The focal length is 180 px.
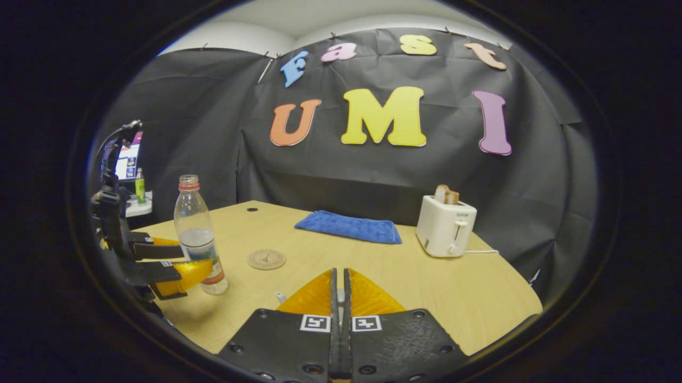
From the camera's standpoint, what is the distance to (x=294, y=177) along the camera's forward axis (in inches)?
32.45

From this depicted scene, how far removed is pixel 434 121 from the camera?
52.3cm

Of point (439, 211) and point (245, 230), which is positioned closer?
point (439, 211)

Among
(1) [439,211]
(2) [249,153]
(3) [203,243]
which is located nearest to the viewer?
(3) [203,243]

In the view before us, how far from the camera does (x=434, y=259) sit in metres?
0.390

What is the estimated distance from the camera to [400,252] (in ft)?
1.450

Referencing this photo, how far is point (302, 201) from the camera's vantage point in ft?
2.717

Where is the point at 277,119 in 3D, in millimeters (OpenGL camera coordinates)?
(-397, 530, -876)

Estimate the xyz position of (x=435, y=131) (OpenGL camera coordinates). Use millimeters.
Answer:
(353, 281, -529)

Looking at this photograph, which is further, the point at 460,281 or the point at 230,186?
the point at 230,186

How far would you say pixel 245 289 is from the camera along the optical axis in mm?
230

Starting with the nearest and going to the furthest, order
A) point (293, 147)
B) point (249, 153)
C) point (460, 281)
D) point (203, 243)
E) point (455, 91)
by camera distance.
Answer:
1. point (203, 243)
2. point (460, 281)
3. point (455, 91)
4. point (293, 147)
5. point (249, 153)

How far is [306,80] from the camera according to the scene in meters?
0.805

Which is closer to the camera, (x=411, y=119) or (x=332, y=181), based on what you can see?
(x=411, y=119)

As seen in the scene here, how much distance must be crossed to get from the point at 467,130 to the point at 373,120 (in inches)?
15.51

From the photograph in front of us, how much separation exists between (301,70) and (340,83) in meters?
0.412

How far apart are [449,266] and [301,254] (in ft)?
1.289

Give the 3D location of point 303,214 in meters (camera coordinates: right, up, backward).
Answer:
(-0.181, -0.094, -0.764)

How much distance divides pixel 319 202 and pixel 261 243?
15.82 inches

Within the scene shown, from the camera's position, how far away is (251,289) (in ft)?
0.775

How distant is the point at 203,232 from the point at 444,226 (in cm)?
50.1

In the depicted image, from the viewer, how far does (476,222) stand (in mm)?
524

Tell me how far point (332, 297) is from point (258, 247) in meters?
0.397
